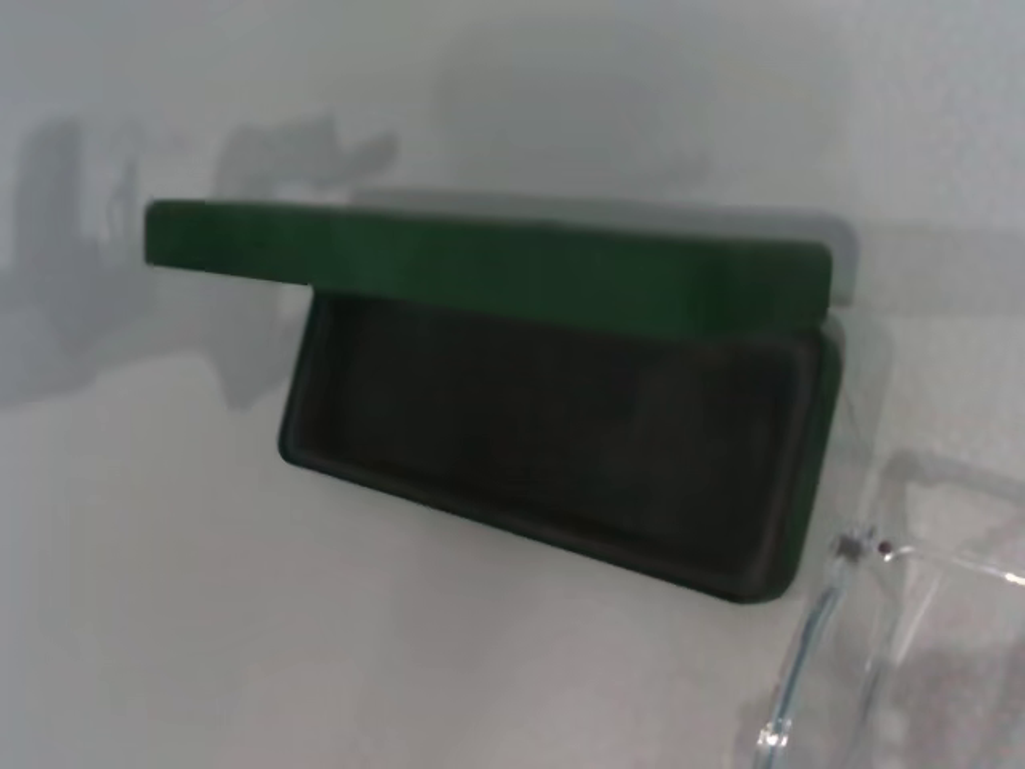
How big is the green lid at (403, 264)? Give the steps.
Real size ≈ 16.3 cm
Endpoints: (145, 245), (829, 297)
Size in the image = √((829 - 145)² + (297 - 245)²) = 686 px
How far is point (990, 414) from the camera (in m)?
0.20
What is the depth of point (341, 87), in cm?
32.3
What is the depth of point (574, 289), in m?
0.17
